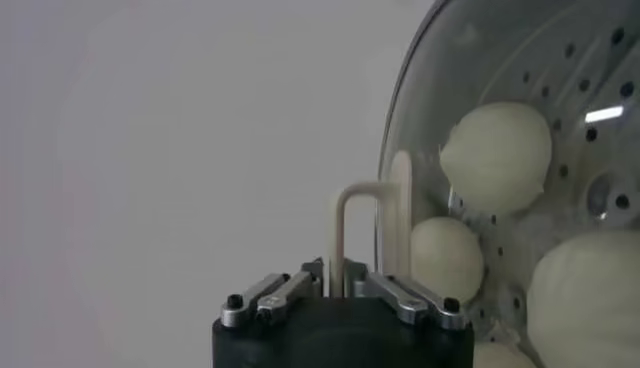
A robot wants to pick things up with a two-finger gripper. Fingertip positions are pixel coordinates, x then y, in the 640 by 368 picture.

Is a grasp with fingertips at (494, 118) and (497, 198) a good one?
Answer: No

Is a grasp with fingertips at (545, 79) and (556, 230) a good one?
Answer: No

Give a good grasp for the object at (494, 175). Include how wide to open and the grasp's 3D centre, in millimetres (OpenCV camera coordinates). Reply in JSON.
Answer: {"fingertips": [[495, 93], [496, 222]], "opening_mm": 89, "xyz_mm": [120, -19, 225]}

